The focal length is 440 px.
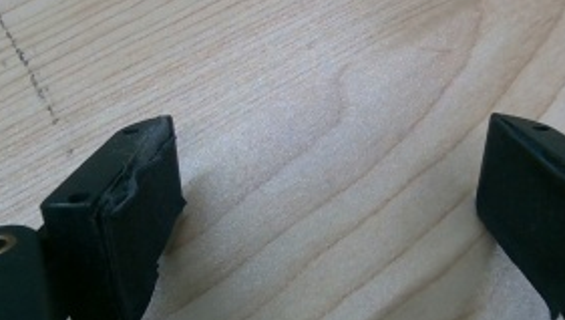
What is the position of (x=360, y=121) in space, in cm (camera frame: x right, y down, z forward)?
(2.1, -1.0, 11.4)

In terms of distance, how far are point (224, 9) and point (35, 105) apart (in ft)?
0.195

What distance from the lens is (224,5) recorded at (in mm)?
133

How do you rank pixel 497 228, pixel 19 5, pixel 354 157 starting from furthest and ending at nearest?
1. pixel 19 5
2. pixel 354 157
3. pixel 497 228

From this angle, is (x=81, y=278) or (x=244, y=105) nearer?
(x=81, y=278)

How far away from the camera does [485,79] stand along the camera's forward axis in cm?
11.8

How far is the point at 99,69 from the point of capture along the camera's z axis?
125 millimetres

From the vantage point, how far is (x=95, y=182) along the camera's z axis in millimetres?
68

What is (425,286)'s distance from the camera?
9.6cm

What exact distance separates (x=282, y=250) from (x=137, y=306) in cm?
3.6

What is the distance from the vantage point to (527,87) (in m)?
0.117

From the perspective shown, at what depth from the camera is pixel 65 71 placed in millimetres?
125

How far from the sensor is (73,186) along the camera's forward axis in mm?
68

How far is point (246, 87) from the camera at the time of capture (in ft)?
0.394

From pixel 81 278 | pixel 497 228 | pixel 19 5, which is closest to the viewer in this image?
pixel 81 278

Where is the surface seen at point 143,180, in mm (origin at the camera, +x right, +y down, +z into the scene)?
(-24, 3, 76)

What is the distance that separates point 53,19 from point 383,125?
102mm

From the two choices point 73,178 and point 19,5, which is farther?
point 19,5

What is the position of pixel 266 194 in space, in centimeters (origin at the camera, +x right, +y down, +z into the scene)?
(-0.4, 0.8, 10.7)

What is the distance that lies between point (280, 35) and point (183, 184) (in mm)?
52

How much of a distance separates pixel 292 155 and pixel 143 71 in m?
0.049

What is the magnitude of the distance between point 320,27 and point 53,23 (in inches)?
3.13
